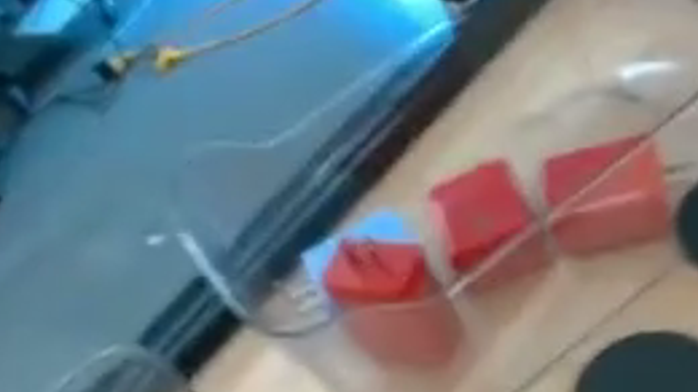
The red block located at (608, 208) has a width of 5 centimeters.
